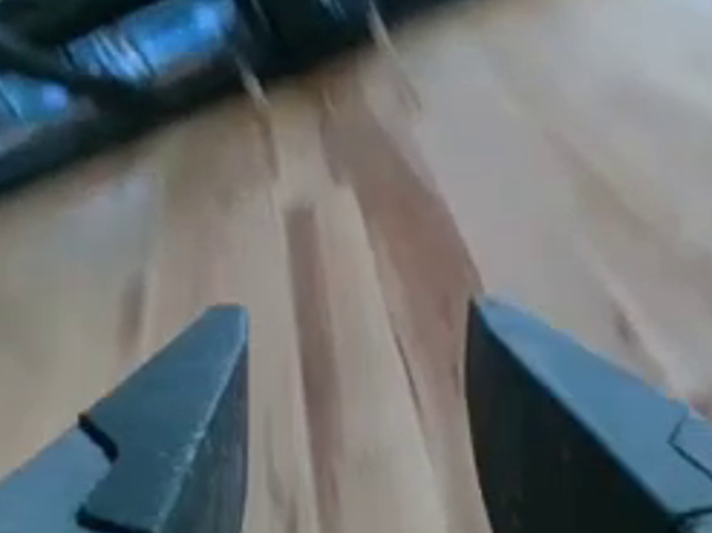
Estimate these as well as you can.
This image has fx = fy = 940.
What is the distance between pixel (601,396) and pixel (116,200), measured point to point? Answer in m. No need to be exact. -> That's roughly 0.62 metres.
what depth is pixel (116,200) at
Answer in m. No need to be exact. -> About 0.67 metres.
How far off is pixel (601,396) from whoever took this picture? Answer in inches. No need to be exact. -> Looks like 3 inches.
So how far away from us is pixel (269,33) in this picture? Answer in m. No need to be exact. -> It's about 0.73 metres away.
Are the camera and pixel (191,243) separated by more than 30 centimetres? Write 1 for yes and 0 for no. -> 1
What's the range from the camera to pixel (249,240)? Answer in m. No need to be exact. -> It's about 0.54 metres away.
